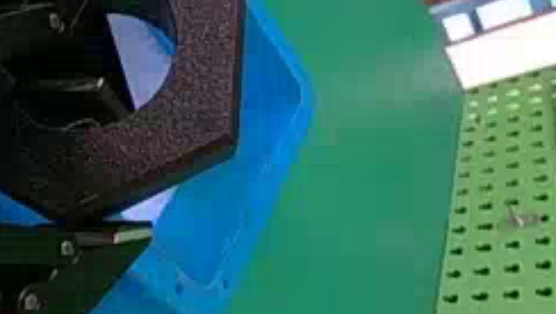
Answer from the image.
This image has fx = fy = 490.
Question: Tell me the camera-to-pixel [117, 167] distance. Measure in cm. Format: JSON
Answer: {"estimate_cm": 14.7}

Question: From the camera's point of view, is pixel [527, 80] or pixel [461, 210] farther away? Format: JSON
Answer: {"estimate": "pixel [527, 80]"}

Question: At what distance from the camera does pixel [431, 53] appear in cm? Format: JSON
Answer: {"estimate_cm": 106.5}

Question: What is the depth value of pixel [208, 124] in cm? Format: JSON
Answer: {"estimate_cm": 15.1}

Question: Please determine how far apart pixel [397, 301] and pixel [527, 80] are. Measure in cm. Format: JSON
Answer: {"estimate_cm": 69.5}

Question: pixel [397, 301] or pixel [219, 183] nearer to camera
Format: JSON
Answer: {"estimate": "pixel [219, 183]"}

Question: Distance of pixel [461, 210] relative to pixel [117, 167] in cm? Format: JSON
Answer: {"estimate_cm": 88.2}

